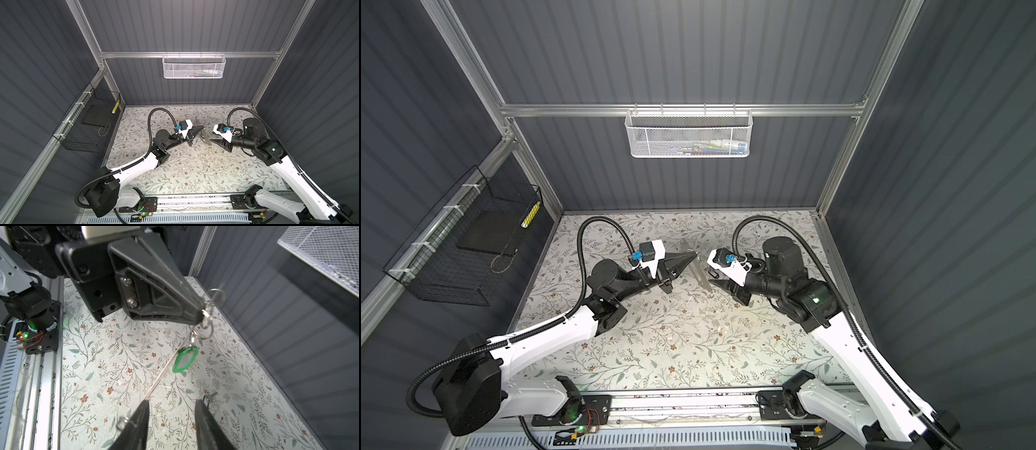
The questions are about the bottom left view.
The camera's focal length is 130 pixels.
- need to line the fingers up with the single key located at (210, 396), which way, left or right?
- Right!
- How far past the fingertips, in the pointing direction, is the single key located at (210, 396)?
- 23.0 centimetres ahead.
